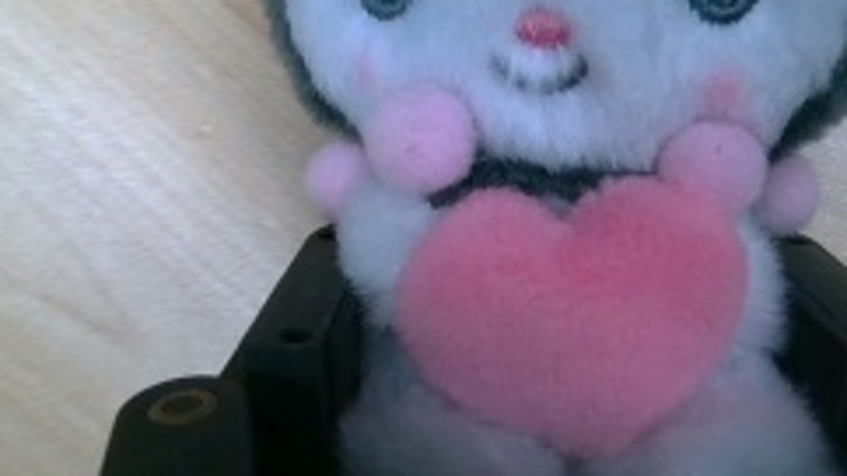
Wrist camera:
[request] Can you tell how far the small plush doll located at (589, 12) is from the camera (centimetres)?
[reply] The camera is 6.0 centimetres from the small plush doll located at (589, 12).
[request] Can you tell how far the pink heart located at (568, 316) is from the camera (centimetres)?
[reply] The camera is 5.9 centimetres from the pink heart located at (568, 316).
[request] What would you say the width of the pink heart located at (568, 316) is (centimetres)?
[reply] 2.5 centimetres
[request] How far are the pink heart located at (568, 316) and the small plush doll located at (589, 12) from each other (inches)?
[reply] Straight line: 1.0 inches.
